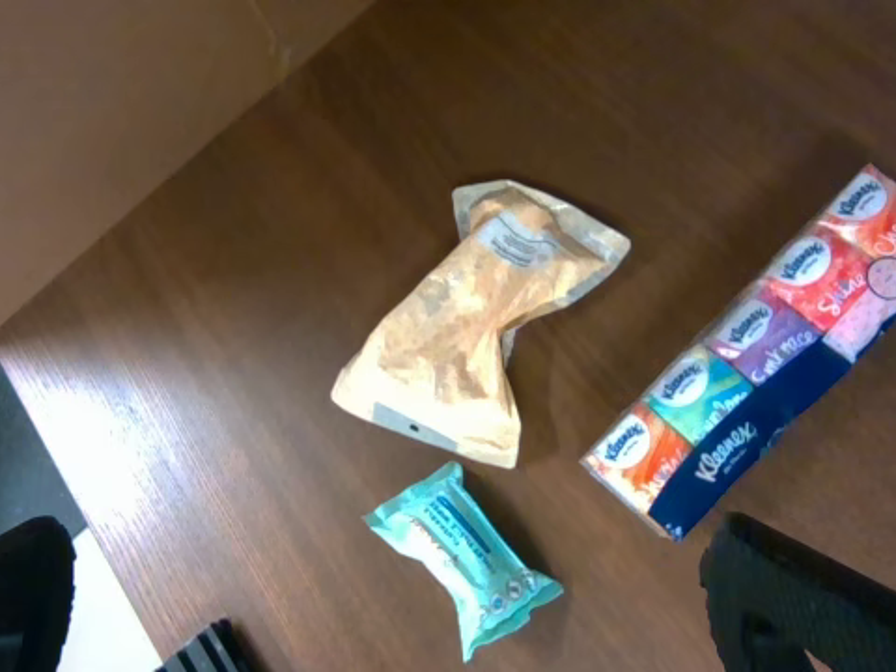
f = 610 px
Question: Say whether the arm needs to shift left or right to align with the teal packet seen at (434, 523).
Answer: right

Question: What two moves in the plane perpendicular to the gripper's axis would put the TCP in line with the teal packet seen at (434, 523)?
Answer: right by 15mm, then down by 220mm

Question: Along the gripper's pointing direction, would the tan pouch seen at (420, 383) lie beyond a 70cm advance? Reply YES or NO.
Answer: NO

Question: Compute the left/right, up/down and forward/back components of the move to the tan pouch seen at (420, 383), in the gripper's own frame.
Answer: right by 6mm, then down by 155mm, then forward by 316mm

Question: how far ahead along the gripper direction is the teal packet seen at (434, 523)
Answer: roughly 240mm

